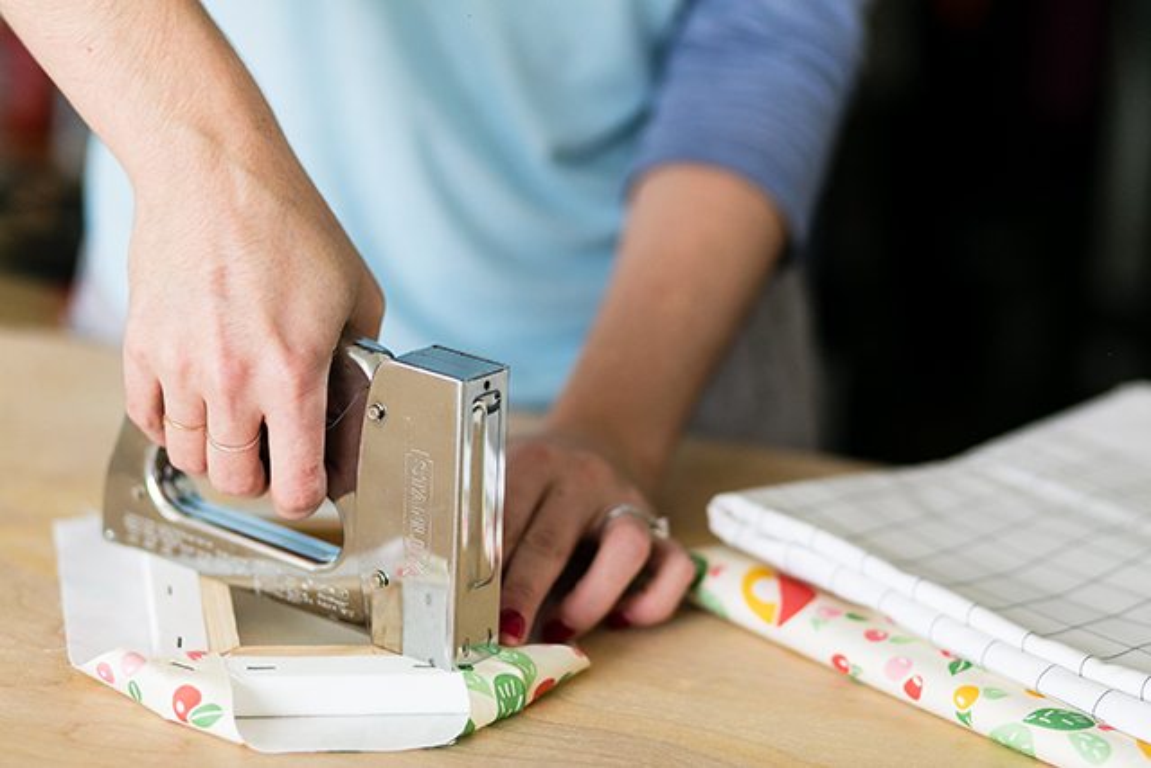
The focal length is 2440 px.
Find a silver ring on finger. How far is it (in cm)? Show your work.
Location: (642, 517)
Endpoints: (608, 509), (669, 529)
Span in pixels = sqrt((669 - 608)^2 + (529 - 509)^2) = 64 px
Physical span: about 2.1 cm
Distance = focal length * physical span / span in pixels = 2440 * 2.1 / 64 = 80.1 cm
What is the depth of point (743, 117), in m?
0.955
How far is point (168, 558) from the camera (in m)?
0.785
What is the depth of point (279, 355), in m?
0.695
